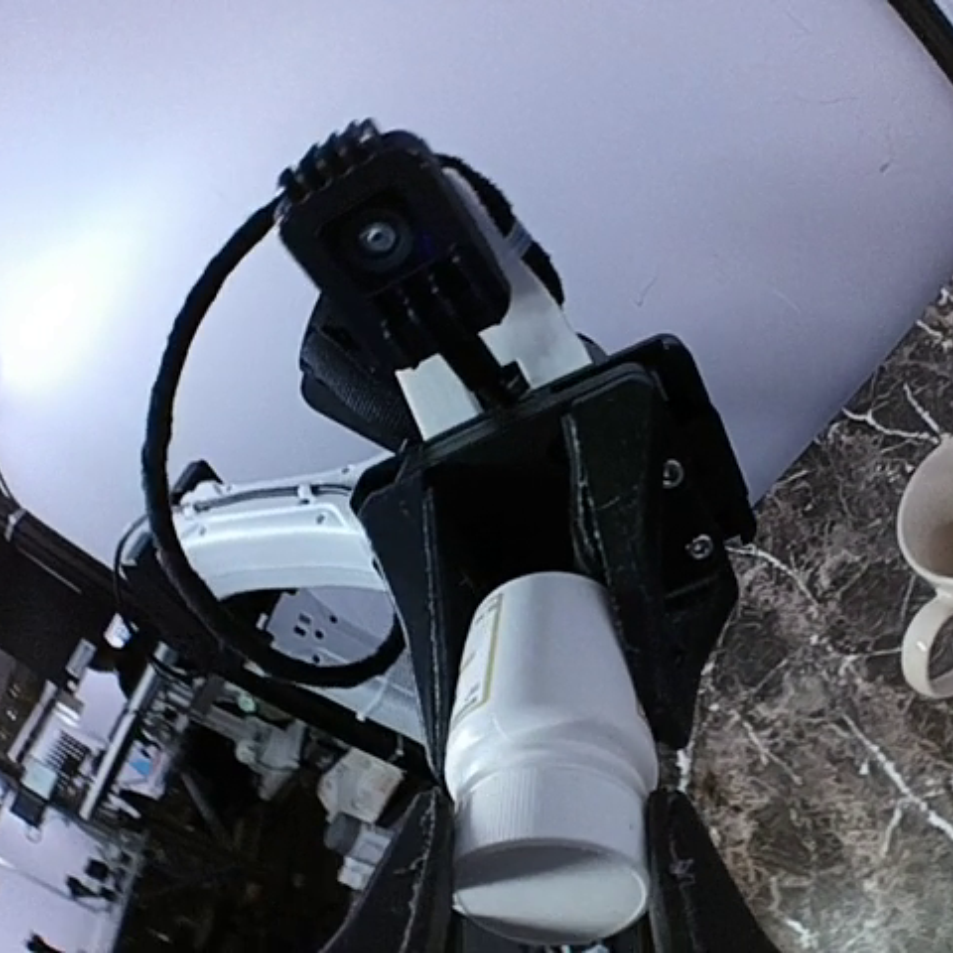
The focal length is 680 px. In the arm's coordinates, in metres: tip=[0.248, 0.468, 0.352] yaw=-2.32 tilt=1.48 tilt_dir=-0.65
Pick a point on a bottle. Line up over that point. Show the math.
Bottle: pixel (550, 773)
Where the gripper would land: right of the picture
Offset right in the picture: about 0.012 m (measured in the arm's xy plane; from this camera angle, the point appears left of the landing spot)
Offset up in the picture: about 0.000 m
Picture right, in the arm's axes = (cos(yaw), sin(yaw)) = (cos(-2.32), sin(-2.32)) = (-0.681, -0.732)
Picture up, in the arm's axes = (-sin(yaw), cos(yaw)) = (0.732, -0.681)
Move = offset right * picture right + offset up * picture up = 0.012 * (-0.681, -0.732) + 0.000 * (0.732, -0.681) = (-0.008, -0.009) m
Target = tip + move = (0.248, 0.468) + (-0.008, -0.009) = (0.240, 0.459) m
Distance to move = sqrt((-0.008)^2 + (-0.009)^2) = 0.012 m
Lined up before the move (within 0.02 m)? 0.012 < 0.02, so yes
